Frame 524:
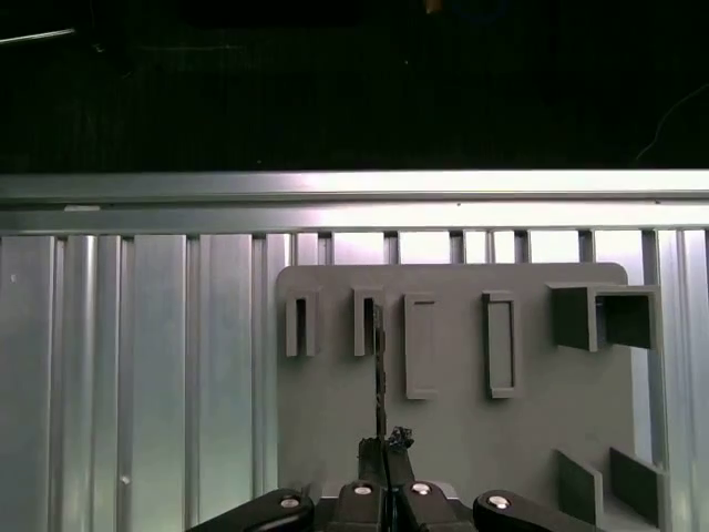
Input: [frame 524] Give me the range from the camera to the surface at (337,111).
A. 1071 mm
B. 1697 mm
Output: A.
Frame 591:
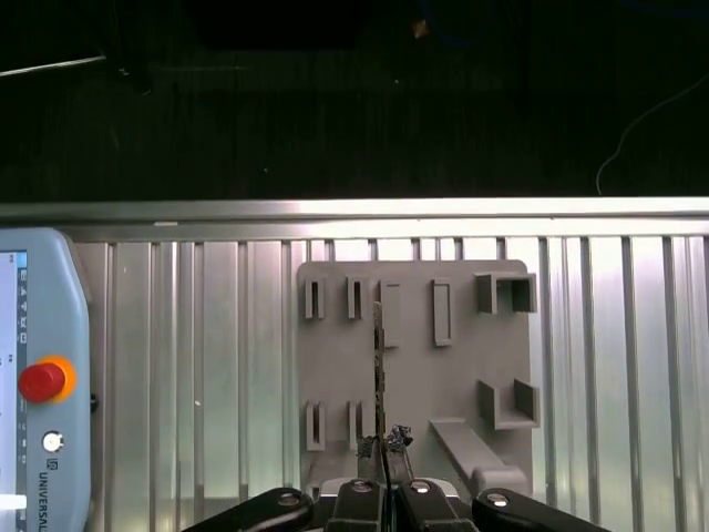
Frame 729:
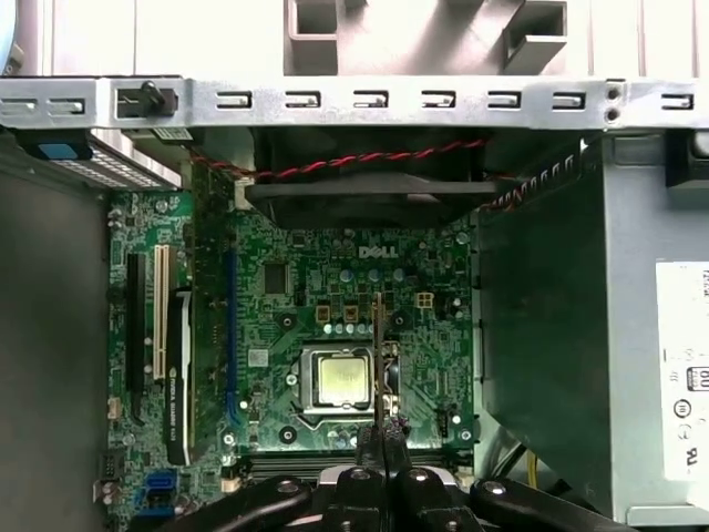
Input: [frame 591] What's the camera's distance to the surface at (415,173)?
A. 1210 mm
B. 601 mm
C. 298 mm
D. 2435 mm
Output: A.
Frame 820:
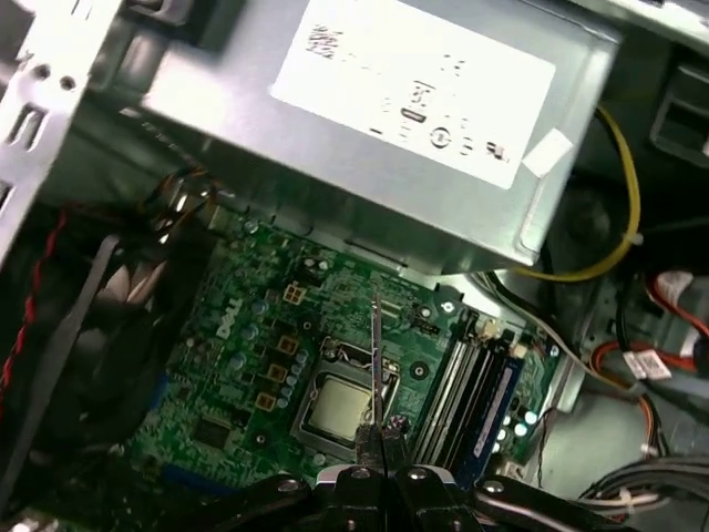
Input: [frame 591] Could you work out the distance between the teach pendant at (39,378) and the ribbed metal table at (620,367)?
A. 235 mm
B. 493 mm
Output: B.
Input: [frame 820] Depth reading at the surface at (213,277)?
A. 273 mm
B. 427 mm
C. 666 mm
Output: A.
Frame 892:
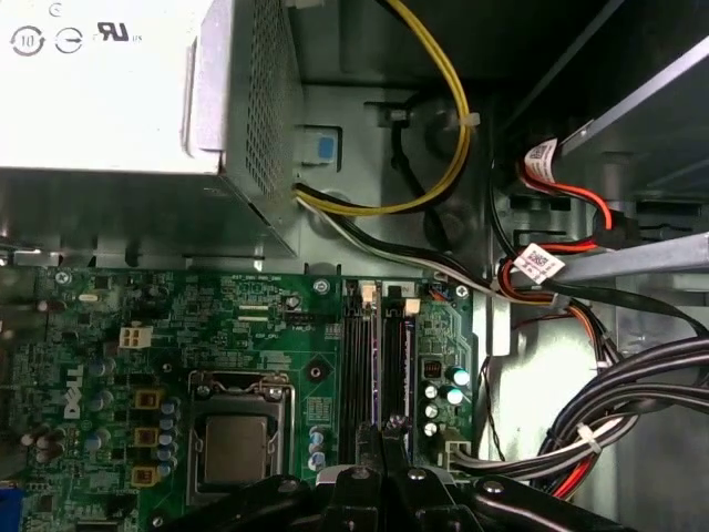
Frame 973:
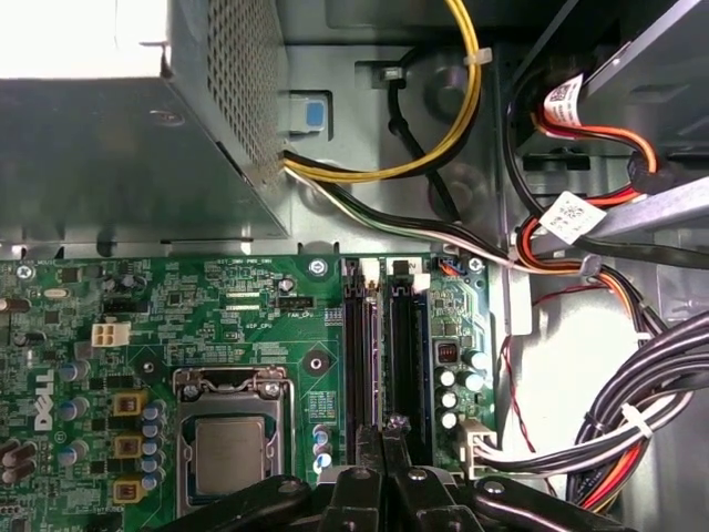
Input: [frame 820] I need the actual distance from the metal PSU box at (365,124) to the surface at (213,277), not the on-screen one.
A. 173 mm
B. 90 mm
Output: A.
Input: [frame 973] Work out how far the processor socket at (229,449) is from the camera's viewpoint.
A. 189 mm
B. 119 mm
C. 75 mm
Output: A.
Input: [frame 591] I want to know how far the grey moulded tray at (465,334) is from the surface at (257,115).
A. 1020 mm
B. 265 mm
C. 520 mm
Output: A.
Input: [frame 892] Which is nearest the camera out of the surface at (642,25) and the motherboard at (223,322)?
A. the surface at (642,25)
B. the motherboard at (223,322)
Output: A.
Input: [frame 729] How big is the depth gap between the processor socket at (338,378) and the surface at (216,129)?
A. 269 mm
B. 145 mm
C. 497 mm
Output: B.
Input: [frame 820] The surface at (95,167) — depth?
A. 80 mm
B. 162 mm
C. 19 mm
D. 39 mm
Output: B.
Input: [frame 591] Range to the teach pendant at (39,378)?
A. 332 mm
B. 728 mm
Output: A.
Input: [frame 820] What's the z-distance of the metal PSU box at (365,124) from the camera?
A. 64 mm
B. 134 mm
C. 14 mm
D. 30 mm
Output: B.
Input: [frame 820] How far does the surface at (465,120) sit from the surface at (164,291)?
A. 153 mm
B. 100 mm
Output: A.
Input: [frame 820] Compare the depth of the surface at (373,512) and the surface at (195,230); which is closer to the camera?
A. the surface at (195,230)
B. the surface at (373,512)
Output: B.
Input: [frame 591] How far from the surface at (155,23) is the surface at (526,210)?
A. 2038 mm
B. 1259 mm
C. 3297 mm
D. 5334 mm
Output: B.
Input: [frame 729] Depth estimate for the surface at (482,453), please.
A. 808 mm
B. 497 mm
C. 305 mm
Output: C.
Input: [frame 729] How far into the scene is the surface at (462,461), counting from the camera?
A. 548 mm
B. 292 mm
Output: B.
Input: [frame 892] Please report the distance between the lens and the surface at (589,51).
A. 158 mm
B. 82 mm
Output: A.
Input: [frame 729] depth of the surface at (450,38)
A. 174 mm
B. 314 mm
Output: B.
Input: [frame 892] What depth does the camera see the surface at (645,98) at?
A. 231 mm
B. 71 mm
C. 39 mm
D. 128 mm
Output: D.
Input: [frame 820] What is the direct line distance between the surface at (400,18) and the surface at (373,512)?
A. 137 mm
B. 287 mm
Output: A.
